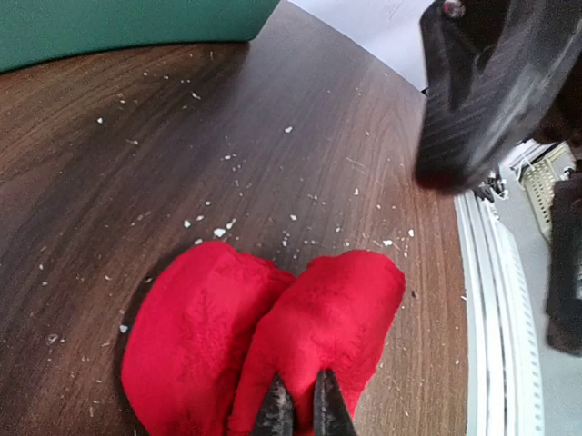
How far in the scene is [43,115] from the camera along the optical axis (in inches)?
4.45

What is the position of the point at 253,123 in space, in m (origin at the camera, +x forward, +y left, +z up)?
(0.189, 0.030, 0.066)

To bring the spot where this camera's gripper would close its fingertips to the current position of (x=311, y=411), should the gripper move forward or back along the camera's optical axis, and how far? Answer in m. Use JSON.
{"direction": "back", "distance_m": 0.025}

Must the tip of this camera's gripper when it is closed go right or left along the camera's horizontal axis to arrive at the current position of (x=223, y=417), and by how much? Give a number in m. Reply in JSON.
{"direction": "left", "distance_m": 0.027}

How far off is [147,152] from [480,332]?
255mm

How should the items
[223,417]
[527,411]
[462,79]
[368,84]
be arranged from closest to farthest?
[462,79] → [223,417] → [527,411] → [368,84]

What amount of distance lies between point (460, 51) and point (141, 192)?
13.5 centimetres

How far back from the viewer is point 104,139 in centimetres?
12.7

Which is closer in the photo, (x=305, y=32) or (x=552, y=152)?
(x=305, y=32)

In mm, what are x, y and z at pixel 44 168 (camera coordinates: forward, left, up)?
(103, 115, 26)

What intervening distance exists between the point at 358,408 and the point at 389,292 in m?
0.064

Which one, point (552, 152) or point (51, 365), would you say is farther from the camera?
point (552, 152)

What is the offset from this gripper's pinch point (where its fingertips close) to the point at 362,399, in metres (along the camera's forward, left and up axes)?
(0.033, -0.029, -0.029)

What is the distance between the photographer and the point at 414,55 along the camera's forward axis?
1.617 feet

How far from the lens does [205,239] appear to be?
0.131 meters

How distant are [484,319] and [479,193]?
19.2cm

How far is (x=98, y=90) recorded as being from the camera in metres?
0.139

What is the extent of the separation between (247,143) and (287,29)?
0.786 feet

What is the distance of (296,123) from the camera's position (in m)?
0.214

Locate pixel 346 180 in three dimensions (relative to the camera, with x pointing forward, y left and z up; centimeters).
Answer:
(20.8, -3.3, 3.2)

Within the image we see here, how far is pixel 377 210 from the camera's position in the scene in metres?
0.208

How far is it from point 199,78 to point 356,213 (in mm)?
142

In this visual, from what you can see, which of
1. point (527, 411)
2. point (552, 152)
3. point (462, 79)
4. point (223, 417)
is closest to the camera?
point (462, 79)

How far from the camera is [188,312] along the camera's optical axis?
96mm

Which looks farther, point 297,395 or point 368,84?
point 368,84

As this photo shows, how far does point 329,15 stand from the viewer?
0.450 metres

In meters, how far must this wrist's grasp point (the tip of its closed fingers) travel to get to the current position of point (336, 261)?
0.045
